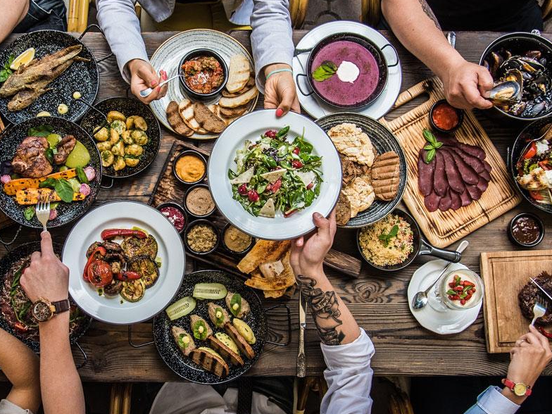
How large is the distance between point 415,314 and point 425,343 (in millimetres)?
161

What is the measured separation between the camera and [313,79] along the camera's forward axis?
247 cm

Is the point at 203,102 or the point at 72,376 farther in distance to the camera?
the point at 203,102

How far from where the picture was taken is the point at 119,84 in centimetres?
241

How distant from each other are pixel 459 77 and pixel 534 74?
1.60 ft

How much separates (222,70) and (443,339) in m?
1.83

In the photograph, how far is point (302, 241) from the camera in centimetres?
218

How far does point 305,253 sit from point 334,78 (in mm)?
984

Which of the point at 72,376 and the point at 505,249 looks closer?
the point at 72,376

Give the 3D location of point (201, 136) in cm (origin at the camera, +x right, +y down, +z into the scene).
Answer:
(-40, -38, 238)

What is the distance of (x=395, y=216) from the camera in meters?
2.45

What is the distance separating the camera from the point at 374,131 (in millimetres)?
2452

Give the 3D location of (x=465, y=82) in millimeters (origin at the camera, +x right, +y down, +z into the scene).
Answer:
(921, -616, 2349)

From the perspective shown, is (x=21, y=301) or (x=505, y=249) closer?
(x=21, y=301)

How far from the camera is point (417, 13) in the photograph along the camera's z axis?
100 inches

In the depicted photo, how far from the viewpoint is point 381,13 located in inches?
116

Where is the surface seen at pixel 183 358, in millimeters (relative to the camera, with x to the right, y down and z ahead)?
(-472, 771, 2257)

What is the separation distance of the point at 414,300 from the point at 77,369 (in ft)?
5.75

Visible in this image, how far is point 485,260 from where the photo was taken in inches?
98.5

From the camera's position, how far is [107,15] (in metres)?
2.36

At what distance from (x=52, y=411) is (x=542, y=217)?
2.67 meters
